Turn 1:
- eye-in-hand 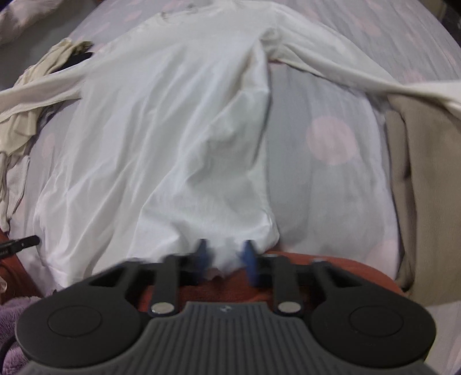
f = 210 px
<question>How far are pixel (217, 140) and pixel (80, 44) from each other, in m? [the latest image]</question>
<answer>0.676</answer>
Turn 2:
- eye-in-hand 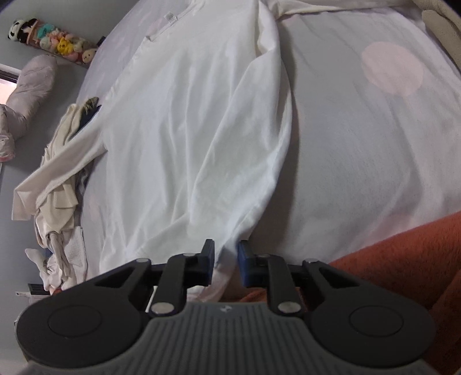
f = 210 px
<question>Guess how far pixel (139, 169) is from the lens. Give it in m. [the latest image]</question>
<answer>0.310</answer>
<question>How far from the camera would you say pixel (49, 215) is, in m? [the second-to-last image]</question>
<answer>0.298</answer>
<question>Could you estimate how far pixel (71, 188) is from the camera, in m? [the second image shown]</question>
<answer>0.460</answer>
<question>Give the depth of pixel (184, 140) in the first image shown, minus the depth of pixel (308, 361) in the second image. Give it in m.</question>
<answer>0.241</answer>
